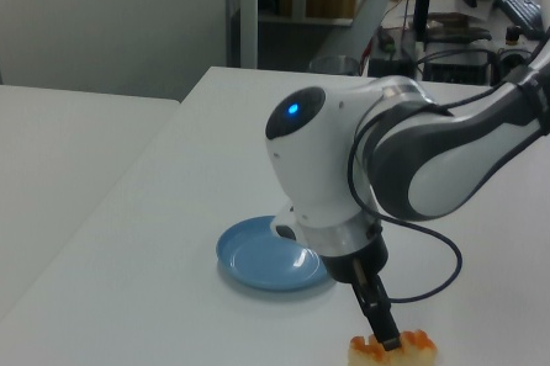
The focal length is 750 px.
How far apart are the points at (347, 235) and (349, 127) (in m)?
0.122
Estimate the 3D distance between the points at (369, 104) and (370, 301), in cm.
23.6
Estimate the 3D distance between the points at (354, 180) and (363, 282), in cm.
13.9
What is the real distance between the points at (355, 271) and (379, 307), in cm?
4.9
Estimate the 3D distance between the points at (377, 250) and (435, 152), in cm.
19.9
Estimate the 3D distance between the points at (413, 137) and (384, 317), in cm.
25.1
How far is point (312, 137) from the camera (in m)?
0.749
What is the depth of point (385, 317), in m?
0.872
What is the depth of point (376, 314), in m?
0.870
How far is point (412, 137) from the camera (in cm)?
69.7
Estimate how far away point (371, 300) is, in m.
0.876
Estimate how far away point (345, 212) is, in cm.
80.7
